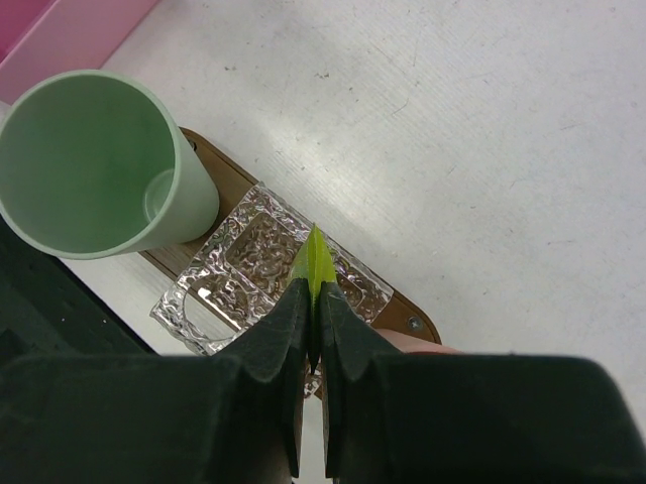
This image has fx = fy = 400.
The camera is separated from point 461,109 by 337 mm.
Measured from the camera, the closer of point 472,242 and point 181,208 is point 181,208.
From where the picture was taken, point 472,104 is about 337 mm away.
